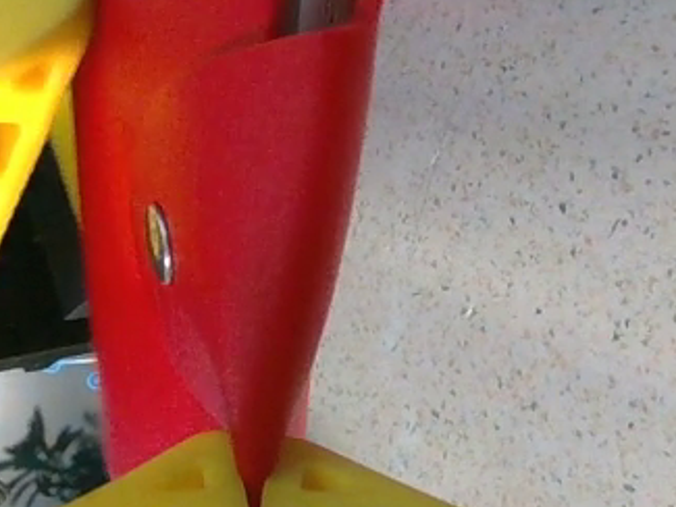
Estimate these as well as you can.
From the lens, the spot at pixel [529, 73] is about 30.5 cm away.
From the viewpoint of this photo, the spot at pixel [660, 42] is 25.1 cm away.
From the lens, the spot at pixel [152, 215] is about 10.3 cm away.
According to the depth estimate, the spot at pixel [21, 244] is 16.8 cm from the camera.
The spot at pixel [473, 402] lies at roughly 34.8 cm from the camera.
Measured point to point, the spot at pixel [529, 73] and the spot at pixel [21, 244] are 20.5 cm apart.
